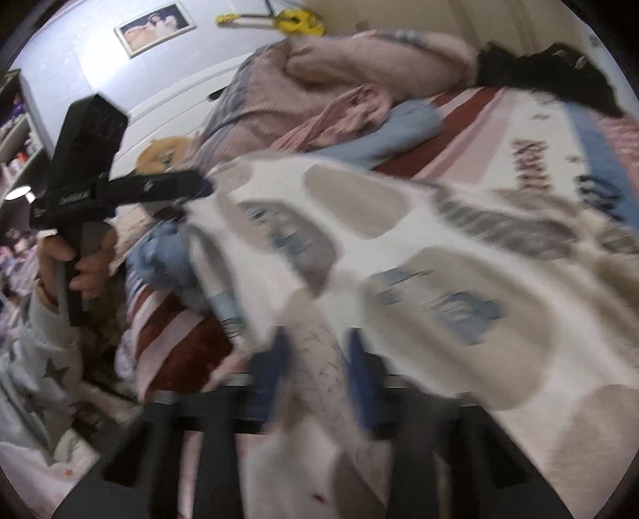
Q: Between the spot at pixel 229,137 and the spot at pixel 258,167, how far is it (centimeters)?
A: 41.6
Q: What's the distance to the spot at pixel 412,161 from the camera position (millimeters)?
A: 277
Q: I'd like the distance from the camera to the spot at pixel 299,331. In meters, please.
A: 0.124
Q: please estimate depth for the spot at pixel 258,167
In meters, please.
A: 0.240
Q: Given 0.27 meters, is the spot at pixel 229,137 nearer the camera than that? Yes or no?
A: no
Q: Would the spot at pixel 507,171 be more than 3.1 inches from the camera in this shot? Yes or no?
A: yes
